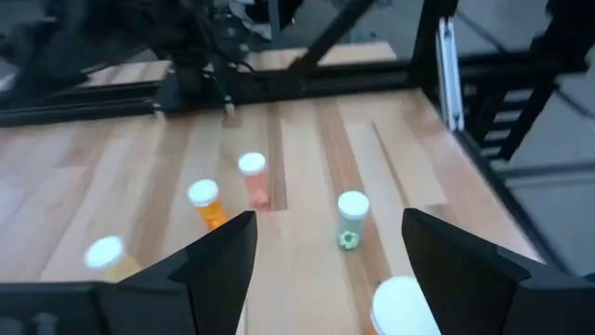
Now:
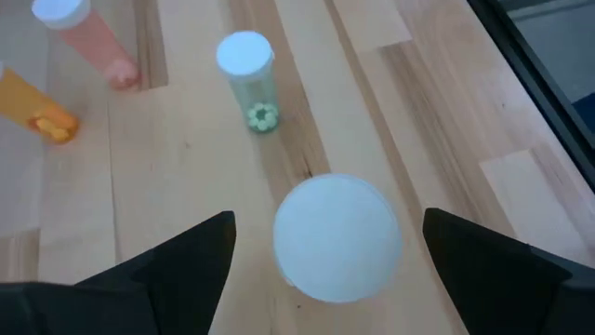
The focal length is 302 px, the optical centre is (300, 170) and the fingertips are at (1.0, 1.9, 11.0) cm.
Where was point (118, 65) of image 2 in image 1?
[262, 194]
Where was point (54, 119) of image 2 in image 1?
[219, 220]
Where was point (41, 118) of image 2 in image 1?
[214, 220]
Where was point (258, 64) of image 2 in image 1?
[362, 211]
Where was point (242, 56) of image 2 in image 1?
[353, 205]
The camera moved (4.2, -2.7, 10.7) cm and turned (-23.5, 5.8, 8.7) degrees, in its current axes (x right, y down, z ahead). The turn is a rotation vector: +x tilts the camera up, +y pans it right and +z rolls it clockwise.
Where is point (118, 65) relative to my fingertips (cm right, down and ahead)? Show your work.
Match in image 1: (262, 194)
Lens distortion: small
Corrected for the turn = (262, 194) rotated by (23.5, -5.8, -8.7) degrees = (222, 75)
Shift in x = 222 − 118 = 104 px
Pixels from centre = 222 − 300 = -78 px
Depth = (focal length × move right − pixels from centre × move ahead) ÷ shift = (302 × 4.2 − (-78) × 10.7) ÷ 104 = (1268.4 − (-834.6)) ÷ 104 = 2103 ÷ 104 = 20.2 cm
Right of the camera = (x − centre x) × depth ÷ focal length = (118 − 300) × 20.2 ÷ 302 = -12.2 cm
Down from the camera = (y − centre y) × depth ÷ focal length = (65 − 170) × 20.2 ÷ 302 = -7.0 cm
Offset = (right, down, depth) − fingertips = (-12.2, -7.0, 20.2) − (1.0, 1.9, 11.0) = (-13.2, -8.9, 9.2) cm
Between the fingers? no
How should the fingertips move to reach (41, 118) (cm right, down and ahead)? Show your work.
Match in image 1: (214, 220)
Lens distortion: small
Corrected for the turn = (214, 220) rotated by (23.5, -5.8, -8.7) degrees = (178, 110)
Shift in x = 178 − 41 = 137 px
Pixels from centre = 178 − 300 = -122 px
Depth = (focal length × move right − pixels from centre × move ahead) ÷ shift = (302 × 4.2 − (-122) × 10.7) ÷ 137 = (1268.4 − (-1305.4)) ÷ 137 = 2573.8 ÷ 137 = 18.8 cm
Right of the camera ≈ -16.4 cm
Down from the camera ≈ -3.3 cm
Offset = (right, down, depth) − fingertips = (-16.4, -3.3, 18.8) − (1.0, 1.9, 11.0) = (-17.4, -5.2, 7.8) cm
Between the fingers? no
